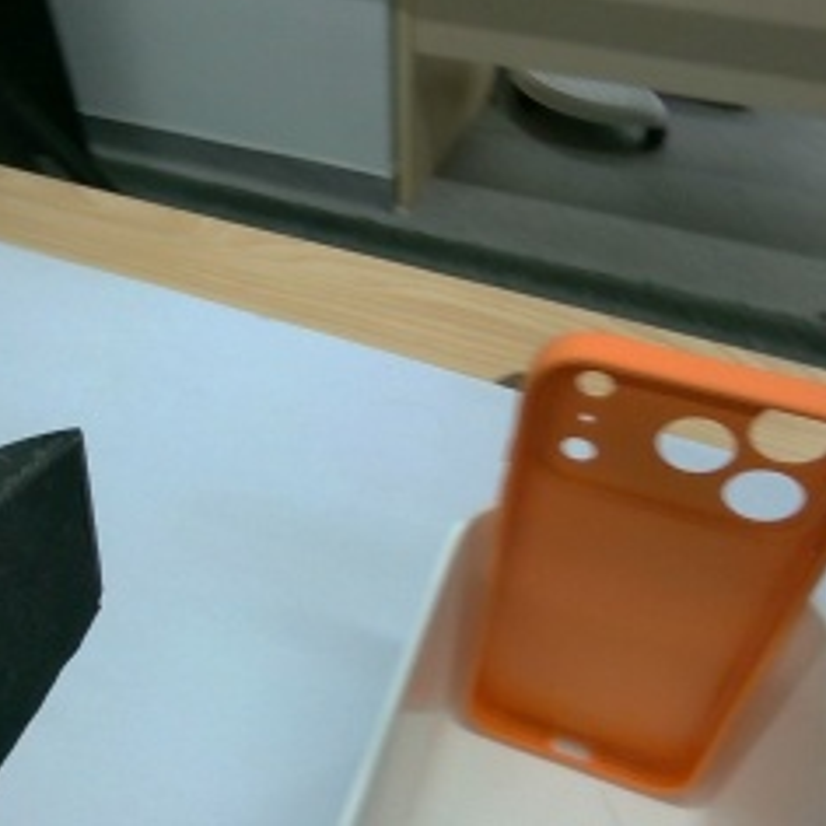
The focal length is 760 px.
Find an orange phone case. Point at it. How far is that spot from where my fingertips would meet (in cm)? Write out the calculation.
Where the fingertips would meet: at (454, 449), depth ≈ 11.2 cm
Orange phone case: at (666, 537), depth ≈ 18.5 cm
Forward = object depth - fingertip depth = 18.5 - 11.2 = 7.3 cm
Right of the fingertips ≈ 5.7 cm
Down from the fingertips ≈ 2.6 cm
Straight-line distance = √(forward² + right² + down²) = √(7.3² + 5.7² + 2.6²) = 9.6 cm
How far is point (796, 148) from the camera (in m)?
1.752
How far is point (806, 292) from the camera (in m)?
1.401
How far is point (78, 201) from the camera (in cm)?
52.6
